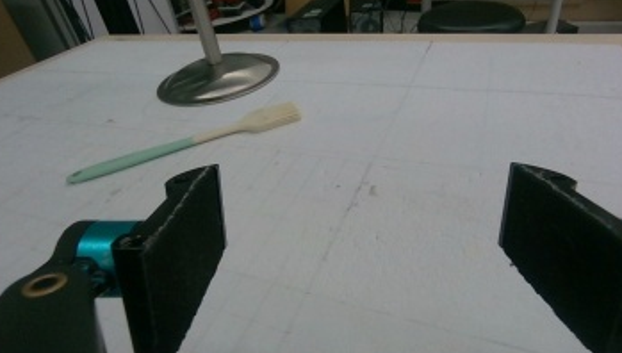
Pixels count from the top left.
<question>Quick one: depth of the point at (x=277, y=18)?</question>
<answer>Close to 317.6 cm.</answer>
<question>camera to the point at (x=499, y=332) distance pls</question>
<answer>17.1 cm.</answer>
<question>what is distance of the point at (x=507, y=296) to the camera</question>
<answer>That's 18.3 cm.</answer>
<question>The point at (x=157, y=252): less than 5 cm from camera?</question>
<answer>no</answer>
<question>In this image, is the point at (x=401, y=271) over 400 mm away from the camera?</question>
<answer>no</answer>
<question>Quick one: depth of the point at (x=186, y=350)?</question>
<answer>18.8 cm or so.</answer>
